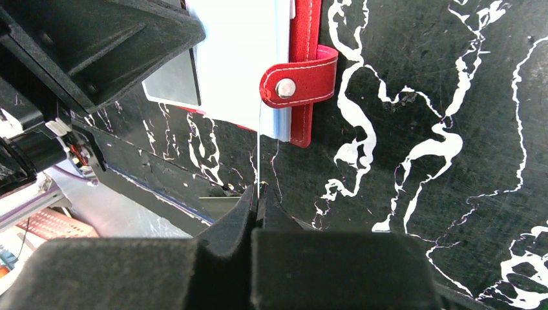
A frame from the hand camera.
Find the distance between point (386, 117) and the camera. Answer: 14.5 cm
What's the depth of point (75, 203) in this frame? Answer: 70.3 cm
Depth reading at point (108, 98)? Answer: 15.4 cm
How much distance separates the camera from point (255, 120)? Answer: 18.5 cm
